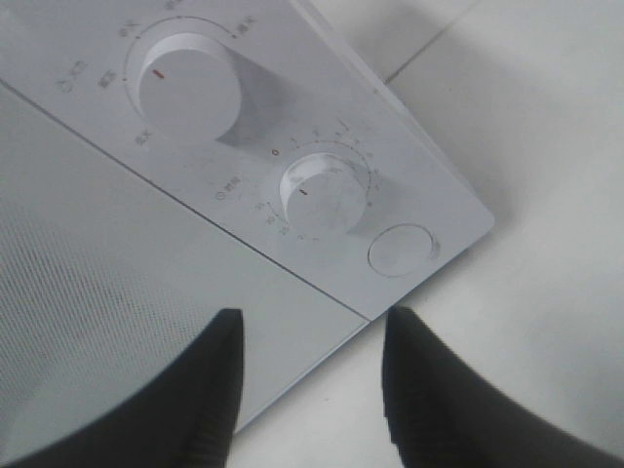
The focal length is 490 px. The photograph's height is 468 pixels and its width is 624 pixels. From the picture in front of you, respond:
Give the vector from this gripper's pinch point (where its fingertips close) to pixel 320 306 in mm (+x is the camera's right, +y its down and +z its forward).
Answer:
(4, 18, 146)

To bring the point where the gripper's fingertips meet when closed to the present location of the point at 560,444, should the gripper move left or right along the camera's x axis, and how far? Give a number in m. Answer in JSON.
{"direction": "right", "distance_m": 0.034}

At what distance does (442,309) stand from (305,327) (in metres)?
0.076

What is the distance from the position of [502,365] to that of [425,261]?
0.062 meters

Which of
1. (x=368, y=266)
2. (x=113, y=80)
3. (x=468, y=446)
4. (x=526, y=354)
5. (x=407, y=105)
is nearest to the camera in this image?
(x=468, y=446)

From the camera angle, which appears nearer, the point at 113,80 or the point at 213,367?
the point at 213,367

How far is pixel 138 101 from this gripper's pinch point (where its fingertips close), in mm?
110

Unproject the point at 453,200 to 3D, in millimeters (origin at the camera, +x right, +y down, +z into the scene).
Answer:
(70, -8, 241)

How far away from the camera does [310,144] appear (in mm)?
211

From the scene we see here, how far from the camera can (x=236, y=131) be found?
0.202 m

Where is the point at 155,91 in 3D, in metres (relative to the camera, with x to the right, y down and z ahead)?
(-0.055, -0.044, 0.173)

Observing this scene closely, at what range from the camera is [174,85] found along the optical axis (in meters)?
0.173

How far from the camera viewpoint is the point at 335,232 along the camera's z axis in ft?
0.721

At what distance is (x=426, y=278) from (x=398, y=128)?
3.64 inches

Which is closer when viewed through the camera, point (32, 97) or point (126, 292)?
point (32, 97)

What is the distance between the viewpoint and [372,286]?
0.263m

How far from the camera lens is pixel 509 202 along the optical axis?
273 mm

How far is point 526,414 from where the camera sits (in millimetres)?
78

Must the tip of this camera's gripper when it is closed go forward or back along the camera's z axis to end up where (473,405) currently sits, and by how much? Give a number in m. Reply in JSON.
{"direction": "back", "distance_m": 0.042}

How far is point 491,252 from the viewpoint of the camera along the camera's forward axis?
10.37 inches

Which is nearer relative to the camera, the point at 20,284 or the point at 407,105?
the point at 20,284

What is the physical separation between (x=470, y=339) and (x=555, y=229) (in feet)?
0.226

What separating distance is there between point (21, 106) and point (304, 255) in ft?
0.445

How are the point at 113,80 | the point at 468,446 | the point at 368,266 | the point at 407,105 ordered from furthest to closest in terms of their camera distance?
the point at 407,105
the point at 368,266
the point at 113,80
the point at 468,446

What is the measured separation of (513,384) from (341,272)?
3.68 inches

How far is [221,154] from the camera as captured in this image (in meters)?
0.207

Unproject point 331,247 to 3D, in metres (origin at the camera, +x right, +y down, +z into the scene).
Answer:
(0.009, 0.015, 0.244)
